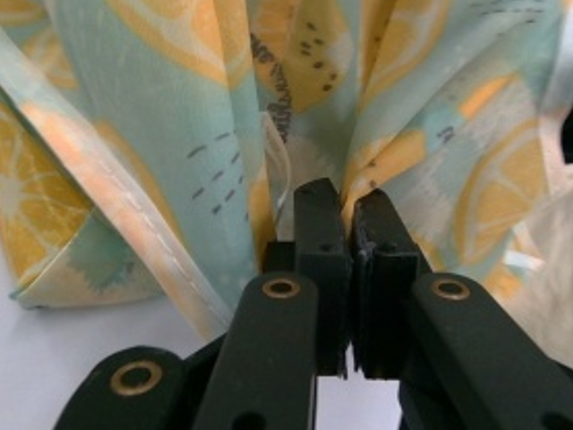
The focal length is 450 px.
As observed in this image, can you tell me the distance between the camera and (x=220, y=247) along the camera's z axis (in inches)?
3.50

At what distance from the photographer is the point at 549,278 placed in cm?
21.7

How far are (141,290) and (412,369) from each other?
78 mm

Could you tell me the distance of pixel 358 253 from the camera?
0.275ft

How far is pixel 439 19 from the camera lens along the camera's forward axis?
4.06 inches

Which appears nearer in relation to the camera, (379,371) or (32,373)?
(379,371)

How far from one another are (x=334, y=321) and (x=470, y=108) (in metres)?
0.064

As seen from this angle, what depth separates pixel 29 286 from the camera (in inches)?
4.25

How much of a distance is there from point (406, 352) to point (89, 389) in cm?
5.3

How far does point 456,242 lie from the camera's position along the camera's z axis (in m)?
0.123

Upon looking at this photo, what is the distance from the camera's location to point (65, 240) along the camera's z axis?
11.0 cm

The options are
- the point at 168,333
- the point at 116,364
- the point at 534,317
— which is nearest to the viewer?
the point at 116,364

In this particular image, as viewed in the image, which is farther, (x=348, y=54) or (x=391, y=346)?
(x=348, y=54)

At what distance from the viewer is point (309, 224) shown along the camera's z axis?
3.56 inches

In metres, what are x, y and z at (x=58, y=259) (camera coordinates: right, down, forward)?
(-0.054, 0.011, 0.108)

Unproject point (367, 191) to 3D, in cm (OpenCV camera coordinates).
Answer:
(1.8, -0.5, 10.2)

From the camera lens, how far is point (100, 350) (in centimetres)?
12.3

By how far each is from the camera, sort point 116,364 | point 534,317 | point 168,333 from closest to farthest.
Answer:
point 116,364 < point 168,333 < point 534,317

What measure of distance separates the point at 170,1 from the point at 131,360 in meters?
0.063

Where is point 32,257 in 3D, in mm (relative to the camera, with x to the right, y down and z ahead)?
(-62, 10, 109)

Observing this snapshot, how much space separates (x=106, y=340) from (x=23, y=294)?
0.026 meters

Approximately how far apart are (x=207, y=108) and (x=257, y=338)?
0.049 m

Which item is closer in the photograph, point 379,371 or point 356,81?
point 379,371
